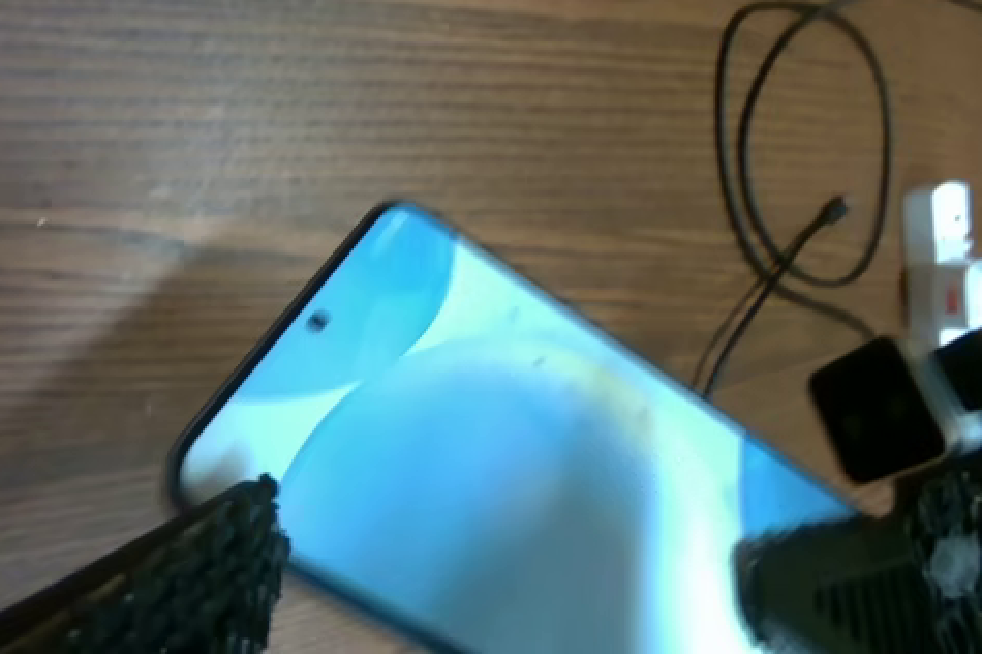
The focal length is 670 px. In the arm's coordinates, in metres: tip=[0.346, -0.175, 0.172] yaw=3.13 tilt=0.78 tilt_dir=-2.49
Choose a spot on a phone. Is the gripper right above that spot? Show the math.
Phone: pixel (528, 495)
Where the gripper would land: (462, 467)
Offset right in the picture ~ 0.012 m
Offset up in the picture ~ -0.006 m
Picture right, in the arm's axes = (cos(yaw), sin(yaw)) = (cos(3.13), sin(3.13)) = (-1.000, 0.012)
Picture up, in the arm's axes = (-sin(yaw), cos(yaw)) = (-0.012, -1.000)
Move = offset right * picture right + offset up * picture up = 0.012 * (-1.000, 0.012) + (-0.006) * (-0.012, -1.000) = (-0.012, 0.006) m
Target = tip + move = (0.346, -0.175) + (-0.012, 0.006) = (0.334, -0.169) m
Distance to move = sqrt((-0.012)**2 + 0.006**2) = 0.013 m
Lined up (within 0.02 m)? 0.013 < 0.02, so yes
